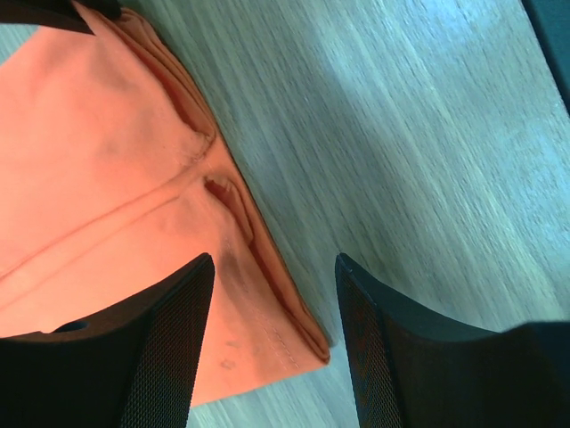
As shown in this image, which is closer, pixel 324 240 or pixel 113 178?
pixel 324 240

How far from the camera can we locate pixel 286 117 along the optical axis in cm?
15.0

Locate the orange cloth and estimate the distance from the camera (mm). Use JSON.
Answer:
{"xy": [267, 330], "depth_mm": 166}

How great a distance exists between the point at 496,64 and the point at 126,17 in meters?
0.16

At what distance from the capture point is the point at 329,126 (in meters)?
0.14

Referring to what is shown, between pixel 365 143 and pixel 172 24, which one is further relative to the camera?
pixel 172 24

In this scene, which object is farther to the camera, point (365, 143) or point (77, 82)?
point (77, 82)

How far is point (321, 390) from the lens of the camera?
168 mm

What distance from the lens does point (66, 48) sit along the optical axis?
0.573ft

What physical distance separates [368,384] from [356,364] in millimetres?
16

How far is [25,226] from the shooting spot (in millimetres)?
218

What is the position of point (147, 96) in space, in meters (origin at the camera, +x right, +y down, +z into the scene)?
(-0.067, -0.059, 0.166)

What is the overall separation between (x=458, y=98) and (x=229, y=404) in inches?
7.31

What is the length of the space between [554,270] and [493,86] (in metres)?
0.07

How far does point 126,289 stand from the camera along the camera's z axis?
0.650 feet

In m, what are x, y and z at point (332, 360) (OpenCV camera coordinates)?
(0.021, 0.066, 0.163)

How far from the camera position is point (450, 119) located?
0.418ft

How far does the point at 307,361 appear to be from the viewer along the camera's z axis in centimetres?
16.1
